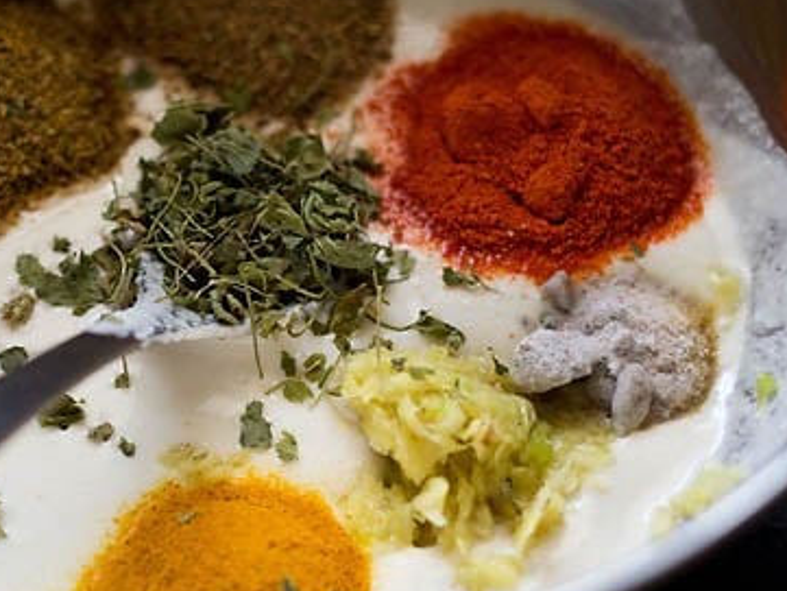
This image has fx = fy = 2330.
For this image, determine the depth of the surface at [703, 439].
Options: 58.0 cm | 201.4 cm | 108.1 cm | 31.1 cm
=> 31.1 cm
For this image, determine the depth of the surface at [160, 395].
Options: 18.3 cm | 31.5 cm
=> 31.5 cm
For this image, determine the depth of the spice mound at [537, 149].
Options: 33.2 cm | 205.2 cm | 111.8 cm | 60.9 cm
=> 33.2 cm
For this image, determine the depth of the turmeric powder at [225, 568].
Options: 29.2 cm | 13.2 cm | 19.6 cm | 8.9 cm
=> 29.2 cm
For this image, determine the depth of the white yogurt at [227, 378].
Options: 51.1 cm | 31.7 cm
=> 31.7 cm
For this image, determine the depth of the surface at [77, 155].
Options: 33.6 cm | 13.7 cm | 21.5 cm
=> 33.6 cm
